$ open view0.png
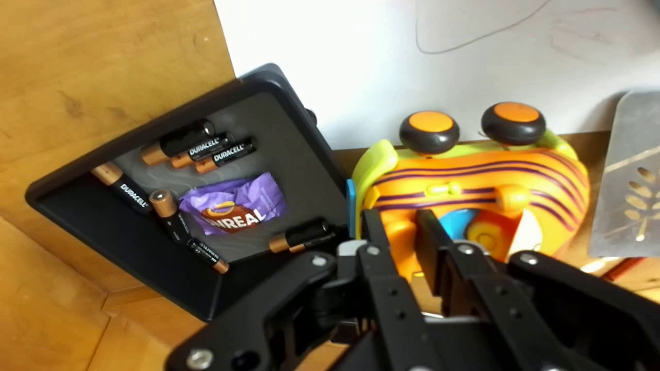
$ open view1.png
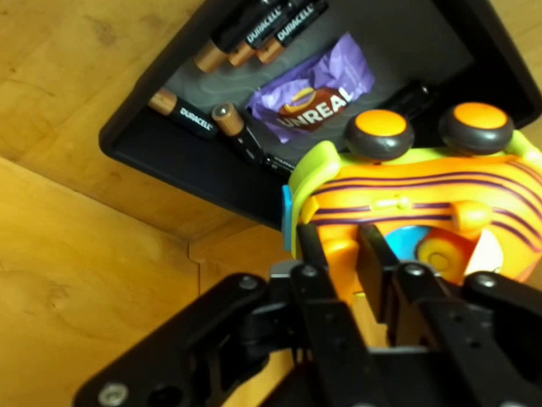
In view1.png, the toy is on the right.
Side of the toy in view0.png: right.
